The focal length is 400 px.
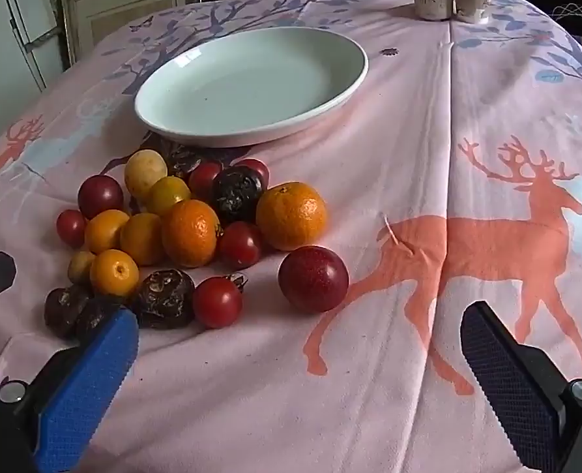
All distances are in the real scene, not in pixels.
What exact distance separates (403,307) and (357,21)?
0.509m

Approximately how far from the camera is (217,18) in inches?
26.73

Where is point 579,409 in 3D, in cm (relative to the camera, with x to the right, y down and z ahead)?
(5.7, 3.7, 6.0)

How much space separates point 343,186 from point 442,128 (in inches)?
4.59

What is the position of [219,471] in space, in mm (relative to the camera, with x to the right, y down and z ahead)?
(-34, 112, 166)

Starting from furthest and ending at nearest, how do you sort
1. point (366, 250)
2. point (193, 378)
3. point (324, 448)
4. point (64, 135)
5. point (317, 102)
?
point (64, 135)
point (317, 102)
point (366, 250)
point (193, 378)
point (324, 448)

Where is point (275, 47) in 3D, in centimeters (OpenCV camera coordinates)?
(-2.2, -24.5, 48.2)

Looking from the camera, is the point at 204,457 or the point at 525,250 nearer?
the point at 204,457

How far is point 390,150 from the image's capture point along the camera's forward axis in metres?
0.331

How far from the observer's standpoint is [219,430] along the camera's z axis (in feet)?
0.595

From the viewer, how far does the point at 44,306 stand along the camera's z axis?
24.5cm

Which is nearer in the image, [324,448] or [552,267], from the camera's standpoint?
[324,448]

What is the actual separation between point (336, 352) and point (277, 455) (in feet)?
0.212

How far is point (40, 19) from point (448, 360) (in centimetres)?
182.8

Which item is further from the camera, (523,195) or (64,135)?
(64,135)

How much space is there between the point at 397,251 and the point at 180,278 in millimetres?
138

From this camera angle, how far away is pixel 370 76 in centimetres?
42.9

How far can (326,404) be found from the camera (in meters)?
0.187

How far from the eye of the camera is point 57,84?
1.895 ft

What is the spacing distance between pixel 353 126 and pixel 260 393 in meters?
0.259

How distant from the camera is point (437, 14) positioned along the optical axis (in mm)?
528

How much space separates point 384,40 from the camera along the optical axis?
49.8 cm

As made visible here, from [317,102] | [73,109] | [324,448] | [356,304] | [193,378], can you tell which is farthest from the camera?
[73,109]
